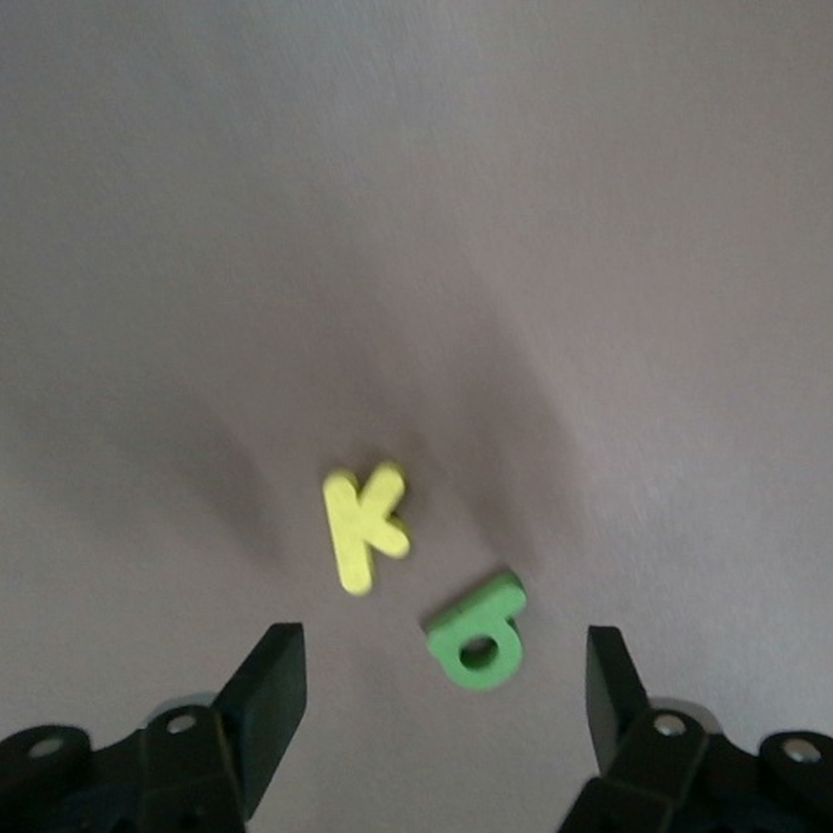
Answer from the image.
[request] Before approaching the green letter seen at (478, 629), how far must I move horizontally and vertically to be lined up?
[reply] 8 mm right and 1 mm up
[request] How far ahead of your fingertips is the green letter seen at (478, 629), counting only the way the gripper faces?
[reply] 28 mm
